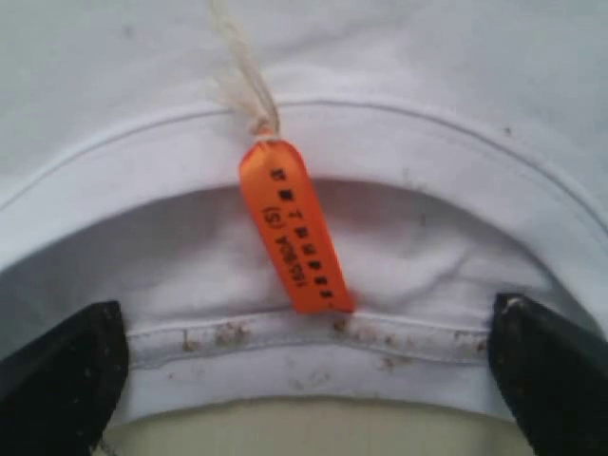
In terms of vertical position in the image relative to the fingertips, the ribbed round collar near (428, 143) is further up.
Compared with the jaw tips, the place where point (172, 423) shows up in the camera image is lower.
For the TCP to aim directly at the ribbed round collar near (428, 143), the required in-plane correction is 2.9 centimeters to the right and 4.6 centimeters up.
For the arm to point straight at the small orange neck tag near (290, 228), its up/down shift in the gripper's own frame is 3.2 centimeters up.
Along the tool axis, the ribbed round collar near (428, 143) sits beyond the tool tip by 1.0 centimeters.
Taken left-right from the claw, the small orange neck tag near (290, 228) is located 0.4 centimeters to the left.
